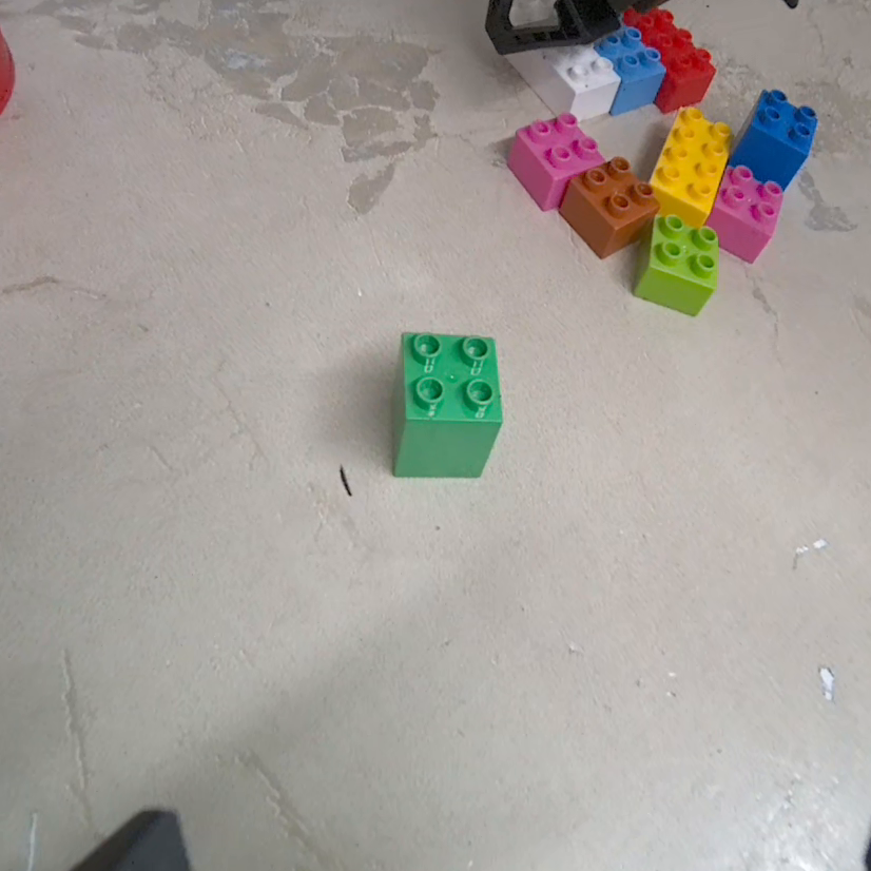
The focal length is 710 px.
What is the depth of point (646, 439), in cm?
28.6
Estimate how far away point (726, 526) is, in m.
0.277
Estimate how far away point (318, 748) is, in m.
0.206
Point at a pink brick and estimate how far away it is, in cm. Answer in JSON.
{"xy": [555, 154], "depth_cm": 31.7}
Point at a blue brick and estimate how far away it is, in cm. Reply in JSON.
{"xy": [779, 132], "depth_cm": 34.4}
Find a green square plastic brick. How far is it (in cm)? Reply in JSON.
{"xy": [449, 400], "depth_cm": 23.0}
